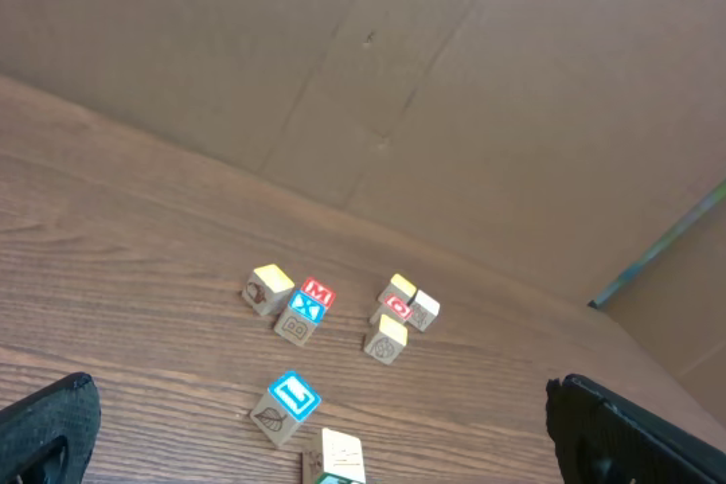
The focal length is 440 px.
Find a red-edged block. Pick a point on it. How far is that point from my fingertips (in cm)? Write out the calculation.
Where the fingertips would meet: at (314, 397), depth ≈ 9.5 cm
Red-edged block: at (315, 289), depth ≈ 40.4 cm
Forward = object depth - fingertip depth = 40.4 - 9.5 = 30.9 cm
Right of the fingertips ≈ -0.2 cm
Down from the fingertips ≈ 0.9 cm
Distance = √(forward² + right² + down²) = √(30.9² + (-0.2)² + 0.9²) = 30.9 cm
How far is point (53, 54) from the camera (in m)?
0.501
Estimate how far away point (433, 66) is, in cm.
59.3
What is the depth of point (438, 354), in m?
0.485
